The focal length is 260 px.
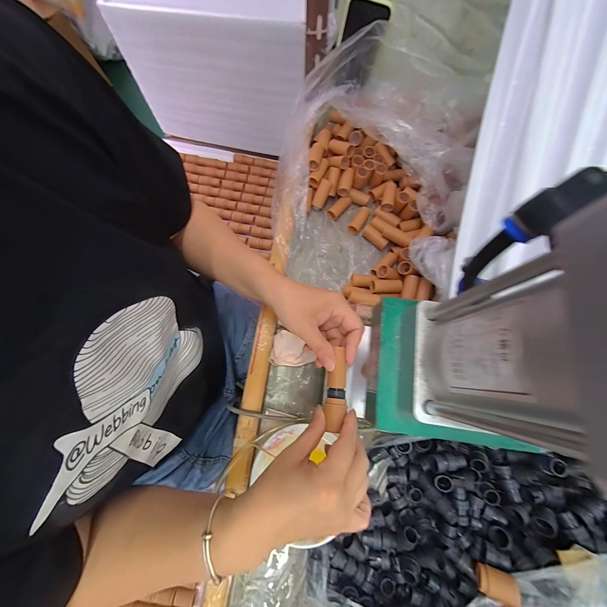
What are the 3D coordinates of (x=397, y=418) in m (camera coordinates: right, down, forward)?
(0.062, 0.076, 0.170)

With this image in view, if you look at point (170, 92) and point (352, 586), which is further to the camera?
point (170, 92)

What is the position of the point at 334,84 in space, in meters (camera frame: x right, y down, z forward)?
(0.048, -0.336, 0.395)

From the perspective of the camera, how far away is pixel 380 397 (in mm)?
174

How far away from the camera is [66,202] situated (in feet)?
0.518

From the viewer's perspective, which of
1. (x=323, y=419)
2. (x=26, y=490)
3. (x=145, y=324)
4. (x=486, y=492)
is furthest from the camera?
(x=486, y=492)

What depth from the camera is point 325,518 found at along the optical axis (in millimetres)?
205

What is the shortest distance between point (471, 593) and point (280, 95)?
904 mm

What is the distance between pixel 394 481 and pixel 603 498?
217mm

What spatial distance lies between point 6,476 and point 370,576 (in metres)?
0.382

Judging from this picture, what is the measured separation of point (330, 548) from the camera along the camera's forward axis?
322 millimetres

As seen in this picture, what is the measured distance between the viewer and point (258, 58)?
55.1 centimetres

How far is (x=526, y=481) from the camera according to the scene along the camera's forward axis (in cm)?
30.4

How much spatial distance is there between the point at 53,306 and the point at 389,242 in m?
0.419

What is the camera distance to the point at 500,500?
0.311 metres

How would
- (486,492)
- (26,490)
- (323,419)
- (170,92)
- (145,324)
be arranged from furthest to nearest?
(170,92) > (486,492) > (323,419) > (145,324) > (26,490)

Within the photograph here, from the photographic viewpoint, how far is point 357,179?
17.46 inches

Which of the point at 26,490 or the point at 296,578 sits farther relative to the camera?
the point at 296,578

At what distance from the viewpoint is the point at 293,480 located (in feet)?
0.697

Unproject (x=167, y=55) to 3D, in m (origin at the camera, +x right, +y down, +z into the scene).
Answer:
(-0.316, -0.575, 0.596)

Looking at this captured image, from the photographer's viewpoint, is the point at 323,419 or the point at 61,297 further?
the point at 323,419

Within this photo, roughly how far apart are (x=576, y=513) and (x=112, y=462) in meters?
0.477

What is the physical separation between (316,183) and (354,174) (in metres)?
0.066
